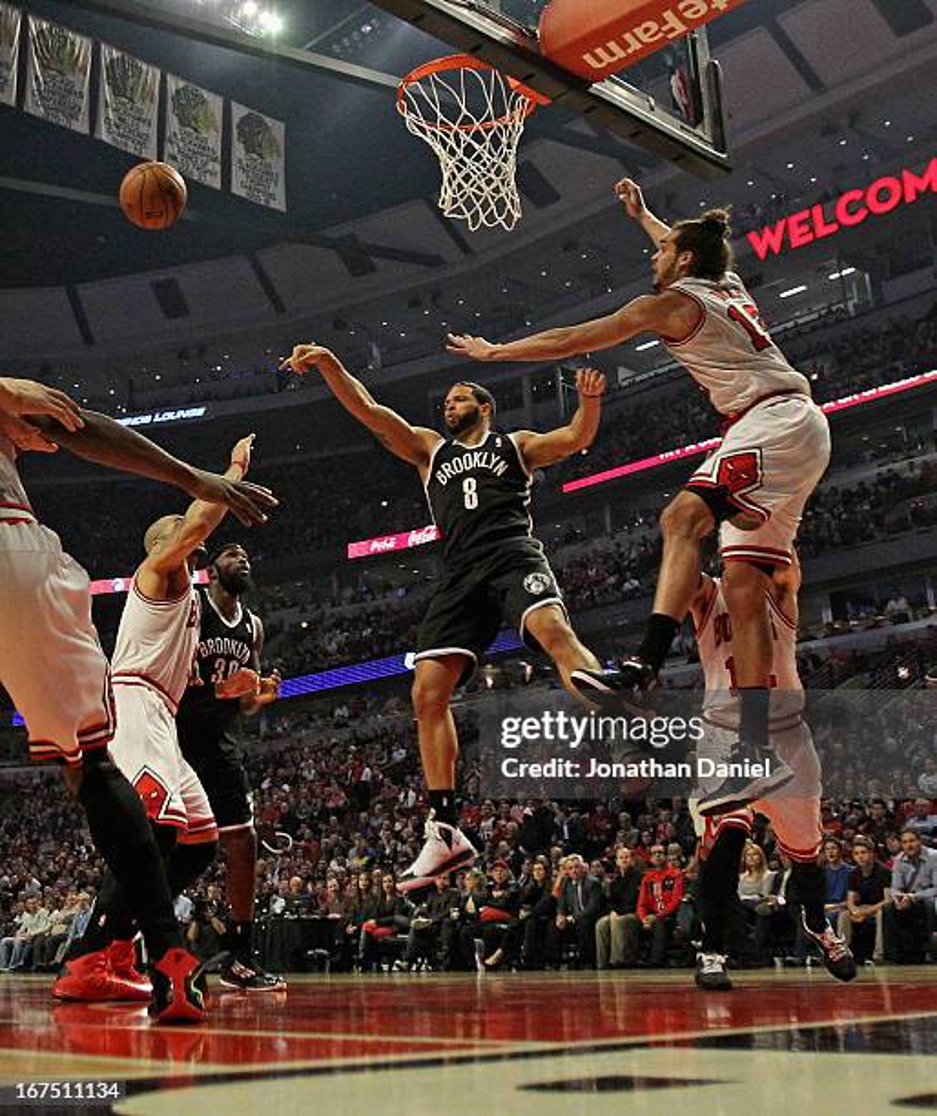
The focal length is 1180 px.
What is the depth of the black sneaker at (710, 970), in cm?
465.2
